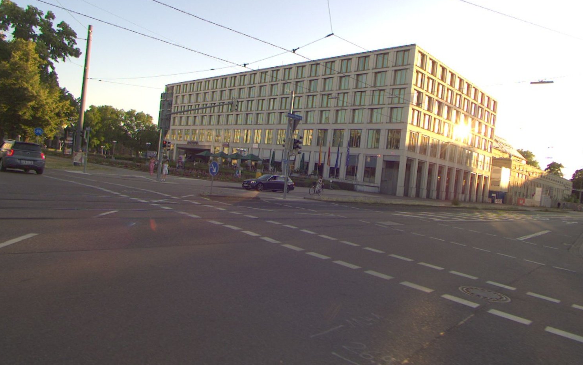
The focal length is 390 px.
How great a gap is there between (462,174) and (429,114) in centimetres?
1824

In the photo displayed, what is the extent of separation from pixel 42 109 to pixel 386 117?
45699mm

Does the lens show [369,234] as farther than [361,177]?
No

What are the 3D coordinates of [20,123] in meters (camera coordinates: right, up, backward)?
(-27.13, 5.72, -40.68)

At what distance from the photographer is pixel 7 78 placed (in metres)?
37.9

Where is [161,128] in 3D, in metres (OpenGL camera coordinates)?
(-10.47, 4.20, -32.22)

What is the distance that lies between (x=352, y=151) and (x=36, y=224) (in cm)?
6106

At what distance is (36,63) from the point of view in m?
39.0

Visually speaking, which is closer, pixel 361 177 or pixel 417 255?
pixel 417 255

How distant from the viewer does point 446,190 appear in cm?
7183

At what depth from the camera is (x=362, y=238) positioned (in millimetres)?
10492

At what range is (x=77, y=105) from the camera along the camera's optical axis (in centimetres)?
4436

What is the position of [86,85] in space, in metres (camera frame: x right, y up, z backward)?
(-18.25, 8.30, -35.77)

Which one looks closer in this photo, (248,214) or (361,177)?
(248,214)

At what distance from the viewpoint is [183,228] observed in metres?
8.79

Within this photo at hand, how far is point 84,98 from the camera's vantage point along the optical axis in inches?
1407

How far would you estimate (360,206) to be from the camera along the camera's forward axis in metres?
22.9

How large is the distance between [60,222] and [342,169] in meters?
61.3

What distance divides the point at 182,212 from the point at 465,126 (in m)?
74.5

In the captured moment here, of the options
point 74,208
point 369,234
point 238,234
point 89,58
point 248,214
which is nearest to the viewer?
point 238,234

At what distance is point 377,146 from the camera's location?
2505 inches

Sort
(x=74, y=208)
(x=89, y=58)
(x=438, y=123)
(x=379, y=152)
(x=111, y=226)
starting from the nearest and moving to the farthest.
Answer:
(x=111, y=226) < (x=74, y=208) < (x=89, y=58) < (x=379, y=152) < (x=438, y=123)

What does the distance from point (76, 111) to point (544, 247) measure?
46140 millimetres
